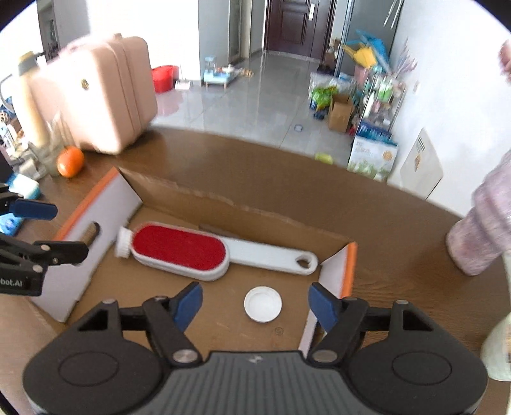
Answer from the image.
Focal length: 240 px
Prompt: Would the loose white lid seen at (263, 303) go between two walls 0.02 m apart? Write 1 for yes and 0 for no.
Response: 0

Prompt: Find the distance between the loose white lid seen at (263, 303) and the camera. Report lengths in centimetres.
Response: 25.7

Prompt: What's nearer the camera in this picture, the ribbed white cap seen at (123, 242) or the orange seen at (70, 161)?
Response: ribbed white cap

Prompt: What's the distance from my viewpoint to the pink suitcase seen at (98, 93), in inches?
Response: 11.1

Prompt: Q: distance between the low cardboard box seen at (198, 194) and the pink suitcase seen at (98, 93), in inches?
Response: 10.7

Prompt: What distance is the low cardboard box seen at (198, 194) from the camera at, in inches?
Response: 10.9

